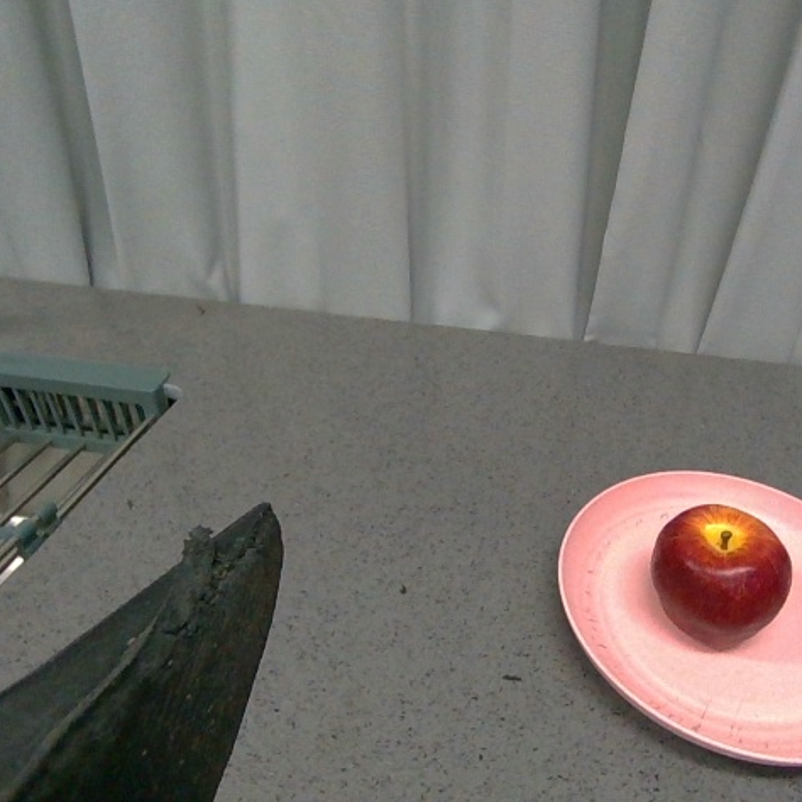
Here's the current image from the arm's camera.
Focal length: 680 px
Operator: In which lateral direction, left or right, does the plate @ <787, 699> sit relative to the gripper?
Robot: Right.
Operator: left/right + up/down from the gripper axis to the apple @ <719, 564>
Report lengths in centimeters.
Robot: Right by 12.0 cm, then down by 20.6 cm.
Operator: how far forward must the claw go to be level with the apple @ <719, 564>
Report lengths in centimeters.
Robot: 21.1 cm.
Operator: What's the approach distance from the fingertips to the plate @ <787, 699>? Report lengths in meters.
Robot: 0.176 m.
